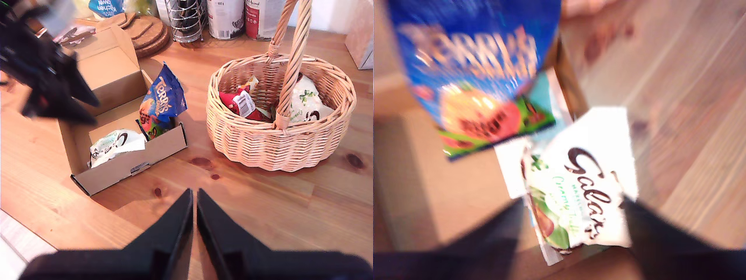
Operator: The basket at pixel (274, 146) is less than 0.8 meters from camera, true?
Robot: Yes.
Operator: Roughly how far is the basket at pixel (274, 146) from the box at pixel (116, 169) in the actual scene in m?
Robot: 0.256 meters.
Operator: Please report the distance between the lens and point (127, 155). Use m.
Robot: 0.432 meters.
Operator: Estimate the distance from the camera to the box at pixel (116, 169). Use m.
Robot: 0.443 meters.
